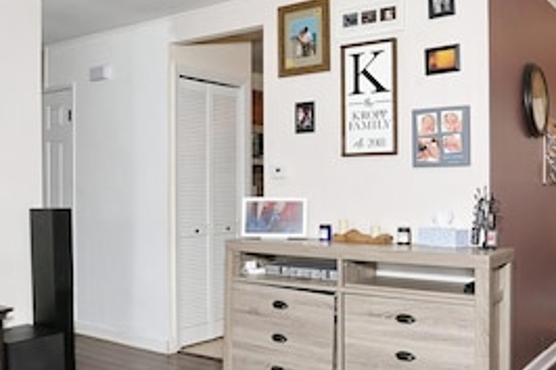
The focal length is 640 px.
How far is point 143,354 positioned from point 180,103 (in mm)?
1897

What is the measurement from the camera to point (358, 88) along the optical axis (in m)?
3.89

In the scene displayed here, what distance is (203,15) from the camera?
459 centimetres

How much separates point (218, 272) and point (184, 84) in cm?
153

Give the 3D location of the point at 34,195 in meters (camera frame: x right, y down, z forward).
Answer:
(-1.60, 0.07, 4.12)

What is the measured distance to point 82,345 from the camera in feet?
16.1

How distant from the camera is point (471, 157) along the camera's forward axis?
139 inches

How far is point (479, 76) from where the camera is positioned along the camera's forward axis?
350 centimetres

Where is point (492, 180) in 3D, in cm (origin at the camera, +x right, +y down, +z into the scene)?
(115, -2, 352)

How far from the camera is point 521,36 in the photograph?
13.1 ft

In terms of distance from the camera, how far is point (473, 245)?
11.1 ft

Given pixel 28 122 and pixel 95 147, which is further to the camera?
pixel 95 147

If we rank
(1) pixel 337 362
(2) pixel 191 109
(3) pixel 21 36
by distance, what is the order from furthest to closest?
(2) pixel 191 109, (3) pixel 21 36, (1) pixel 337 362

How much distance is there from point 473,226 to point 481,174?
0.30 meters

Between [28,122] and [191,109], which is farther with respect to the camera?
[191,109]

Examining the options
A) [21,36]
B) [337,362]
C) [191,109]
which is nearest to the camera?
[337,362]

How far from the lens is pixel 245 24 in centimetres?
440

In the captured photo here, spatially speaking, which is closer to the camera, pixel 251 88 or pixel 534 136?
pixel 534 136

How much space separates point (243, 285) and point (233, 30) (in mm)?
1807

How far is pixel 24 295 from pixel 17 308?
0.09 m

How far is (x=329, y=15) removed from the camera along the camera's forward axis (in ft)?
13.1

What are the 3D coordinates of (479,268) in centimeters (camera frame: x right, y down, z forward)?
(93, 39, 302)

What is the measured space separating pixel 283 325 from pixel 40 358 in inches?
56.2
